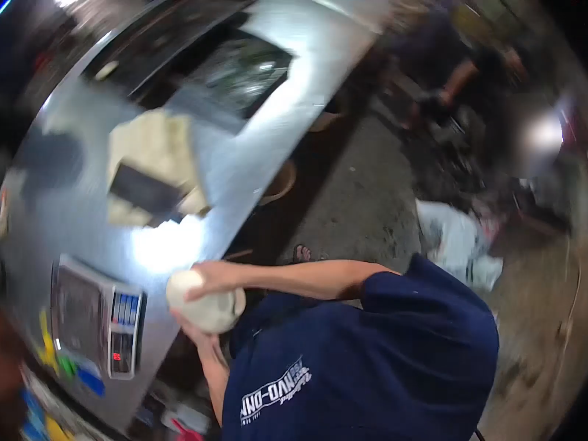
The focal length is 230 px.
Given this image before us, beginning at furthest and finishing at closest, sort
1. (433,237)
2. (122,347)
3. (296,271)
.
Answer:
(433,237), (122,347), (296,271)

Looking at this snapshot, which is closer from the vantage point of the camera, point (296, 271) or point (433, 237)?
point (296, 271)

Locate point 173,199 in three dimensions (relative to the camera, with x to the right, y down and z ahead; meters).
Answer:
(-0.316, -0.056, 0.534)

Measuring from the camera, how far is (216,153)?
64.5cm

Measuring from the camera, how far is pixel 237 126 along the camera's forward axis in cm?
66.8

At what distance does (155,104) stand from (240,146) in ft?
1.10

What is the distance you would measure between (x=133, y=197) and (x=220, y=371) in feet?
1.61

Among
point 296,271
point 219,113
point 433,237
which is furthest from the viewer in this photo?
point 433,237

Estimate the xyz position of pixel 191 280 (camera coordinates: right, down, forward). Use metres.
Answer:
(-0.217, 0.128, 0.433)

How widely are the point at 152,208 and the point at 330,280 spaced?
1.576 feet

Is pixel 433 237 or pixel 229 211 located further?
pixel 433 237

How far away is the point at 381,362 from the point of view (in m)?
0.17

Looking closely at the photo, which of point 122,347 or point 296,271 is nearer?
point 296,271

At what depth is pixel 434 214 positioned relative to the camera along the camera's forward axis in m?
1.55

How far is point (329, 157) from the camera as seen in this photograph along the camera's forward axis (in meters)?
1.66

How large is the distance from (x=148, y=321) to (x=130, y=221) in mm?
308

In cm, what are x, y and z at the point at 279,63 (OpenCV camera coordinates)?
(-4.1, -61.5, 72.9)

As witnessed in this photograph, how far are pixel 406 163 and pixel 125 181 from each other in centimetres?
195.3

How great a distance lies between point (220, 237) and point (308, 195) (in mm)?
1064

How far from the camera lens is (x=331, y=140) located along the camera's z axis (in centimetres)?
165.5

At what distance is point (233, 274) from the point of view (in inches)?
15.94

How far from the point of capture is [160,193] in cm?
51.0

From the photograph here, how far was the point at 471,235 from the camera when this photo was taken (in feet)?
4.84
